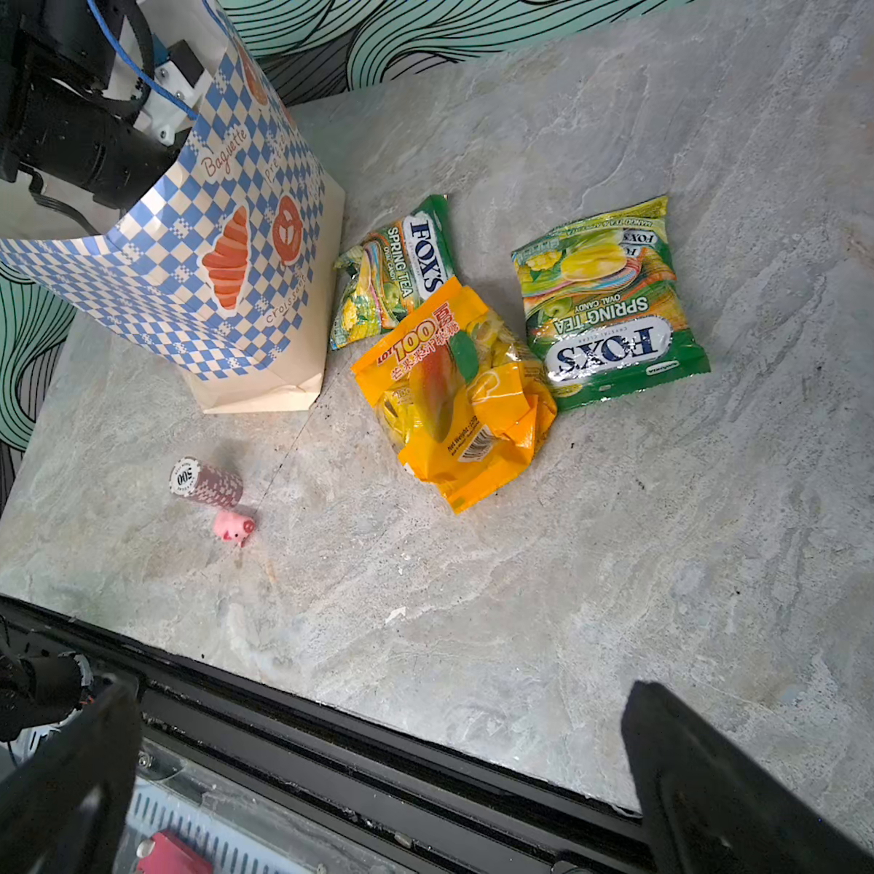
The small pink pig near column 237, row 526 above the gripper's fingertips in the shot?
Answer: yes
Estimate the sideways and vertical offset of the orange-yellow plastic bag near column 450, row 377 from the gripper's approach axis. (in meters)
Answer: 0.063 to the right, 0.061 down
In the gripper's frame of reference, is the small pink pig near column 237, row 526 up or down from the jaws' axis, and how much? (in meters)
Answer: 0.224 down
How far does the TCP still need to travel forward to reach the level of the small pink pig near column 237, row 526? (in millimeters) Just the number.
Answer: 351
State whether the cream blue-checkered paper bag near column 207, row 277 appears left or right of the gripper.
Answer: left
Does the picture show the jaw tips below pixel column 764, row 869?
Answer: no
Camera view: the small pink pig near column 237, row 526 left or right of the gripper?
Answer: left
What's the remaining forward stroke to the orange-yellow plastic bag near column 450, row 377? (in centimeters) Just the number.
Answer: 32.4
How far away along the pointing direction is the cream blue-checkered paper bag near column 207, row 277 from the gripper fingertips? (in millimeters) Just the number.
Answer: 323
